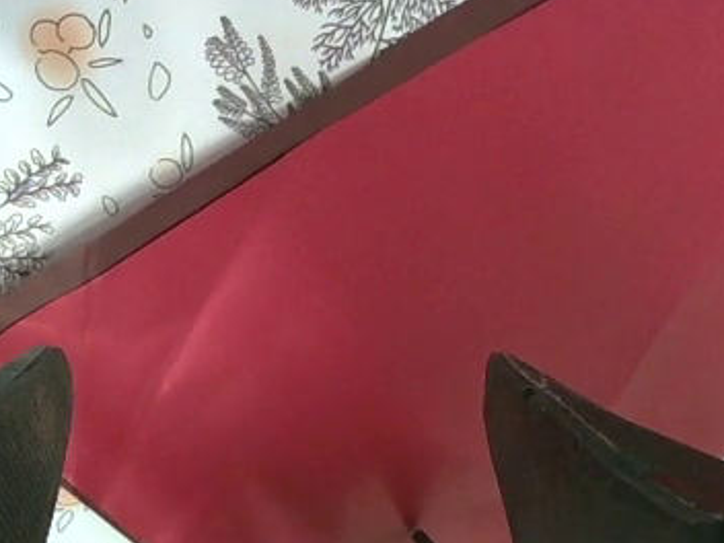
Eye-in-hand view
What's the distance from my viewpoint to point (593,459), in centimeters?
Depth: 10.0 cm.
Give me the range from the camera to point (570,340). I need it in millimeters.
Approximately 298 mm.
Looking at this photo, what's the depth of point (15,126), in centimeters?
17.4 cm from the camera.
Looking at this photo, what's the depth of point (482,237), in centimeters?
The depth is 25.2 cm.
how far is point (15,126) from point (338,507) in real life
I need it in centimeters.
Straight line: 18.8 cm.
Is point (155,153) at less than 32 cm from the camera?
yes
